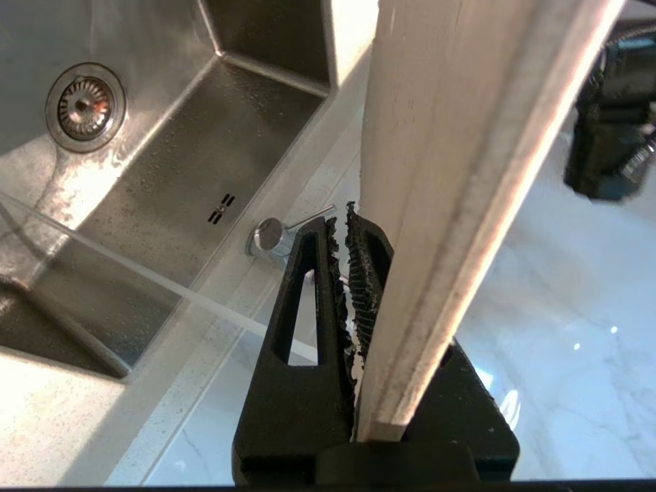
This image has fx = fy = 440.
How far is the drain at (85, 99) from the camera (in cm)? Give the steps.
Actual size ≈ 11.2 cm
Edges: (85, 63), (85, 152)
Size in the image = 152 - 63 = 89 px
Distance from the camera = focal length * actual size / size in the image = 440 * 11.2 / 89 = 55.4 cm
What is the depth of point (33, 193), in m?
0.551
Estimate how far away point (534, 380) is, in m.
0.569
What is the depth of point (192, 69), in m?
0.687
